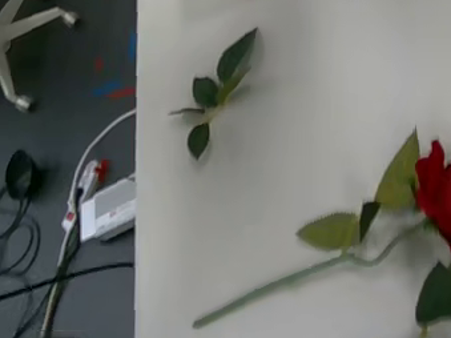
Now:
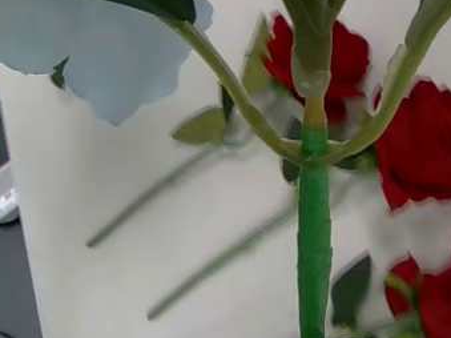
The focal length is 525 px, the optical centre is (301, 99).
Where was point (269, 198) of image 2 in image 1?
[391, 330]
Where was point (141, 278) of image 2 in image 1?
out of view
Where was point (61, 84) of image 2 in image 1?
[200, 152]
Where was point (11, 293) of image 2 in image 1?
[96, 310]
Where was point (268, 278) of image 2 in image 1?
out of view
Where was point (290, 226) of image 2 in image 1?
out of view
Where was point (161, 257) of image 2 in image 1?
out of view
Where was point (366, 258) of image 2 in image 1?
out of view
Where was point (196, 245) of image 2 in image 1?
out of view
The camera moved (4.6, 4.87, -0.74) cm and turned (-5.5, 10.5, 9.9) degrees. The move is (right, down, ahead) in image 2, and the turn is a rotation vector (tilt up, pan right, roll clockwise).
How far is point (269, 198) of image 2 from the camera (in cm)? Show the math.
In image 1: (391, 330)
Lens distortion: small
Corrected for the turn = (391, 330) rotated by (5.5, -10.5, -9.9) degrees = (325, 259)
Disparity in y = 259 - 198 = 61 px
Pixels from centre = 259 - 99 = 160 px
Depth = (focal length * move down - pixels from centre * move ahead) / disparity = (525 * 4.87 - 160 * (-0.74)) / 61 = (2556.75 - (-118.4)) / 61 = 2675.15 / 61 = 43.9 cm
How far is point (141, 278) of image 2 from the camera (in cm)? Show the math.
In image 1: out of view, so can't triangulate
Depth by eye ~ 45.8 cm
